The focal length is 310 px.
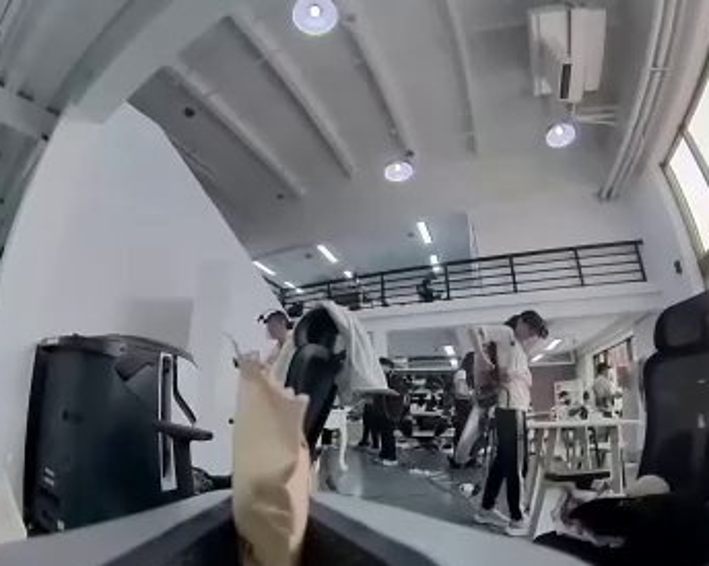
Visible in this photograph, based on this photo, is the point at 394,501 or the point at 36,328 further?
the point at 394,501

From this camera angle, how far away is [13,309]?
2.735 feet

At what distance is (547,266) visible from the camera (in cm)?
532.8

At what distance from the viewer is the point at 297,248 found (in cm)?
786.0

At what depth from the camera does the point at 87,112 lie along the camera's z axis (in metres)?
1.29

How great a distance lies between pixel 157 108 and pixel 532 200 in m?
7.15

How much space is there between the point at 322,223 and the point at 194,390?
21.542 ft

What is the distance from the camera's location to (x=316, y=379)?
0.92 meters

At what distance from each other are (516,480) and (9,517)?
7.782 ft

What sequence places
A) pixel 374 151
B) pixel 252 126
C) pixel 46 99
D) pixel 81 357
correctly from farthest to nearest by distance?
1. pixel 374 151
2. pixel 252 126
3. pixel 46 99
4. pixel 81 357

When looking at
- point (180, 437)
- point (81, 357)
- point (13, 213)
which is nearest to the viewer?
point (180, 437)

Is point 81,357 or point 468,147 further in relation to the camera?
point 468,147

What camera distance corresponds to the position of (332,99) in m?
5.64

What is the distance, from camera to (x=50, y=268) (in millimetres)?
1034

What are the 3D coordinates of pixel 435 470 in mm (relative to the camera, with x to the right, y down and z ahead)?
(1147, 2322, 3585)

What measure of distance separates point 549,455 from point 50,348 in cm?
247.7

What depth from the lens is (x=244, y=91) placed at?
16.921 ft

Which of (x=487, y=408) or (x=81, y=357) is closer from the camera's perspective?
(x=81, y=357)

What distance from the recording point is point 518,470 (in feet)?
5.56

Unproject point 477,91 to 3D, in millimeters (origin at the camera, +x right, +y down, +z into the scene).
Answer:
(2165, -3228, 5036)

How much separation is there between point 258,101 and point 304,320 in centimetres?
590.8

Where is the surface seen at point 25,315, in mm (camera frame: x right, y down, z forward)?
(-1430, 85, 883)

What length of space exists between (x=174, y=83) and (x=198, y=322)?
4851mm
